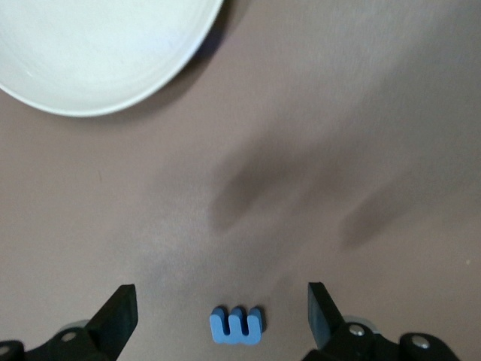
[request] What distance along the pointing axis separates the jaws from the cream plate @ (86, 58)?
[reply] 0.039 m in the pointing direction.
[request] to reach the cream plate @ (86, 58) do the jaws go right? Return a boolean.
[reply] False
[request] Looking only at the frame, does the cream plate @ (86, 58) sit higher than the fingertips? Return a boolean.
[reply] True.
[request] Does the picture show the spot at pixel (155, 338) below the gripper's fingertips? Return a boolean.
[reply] True.
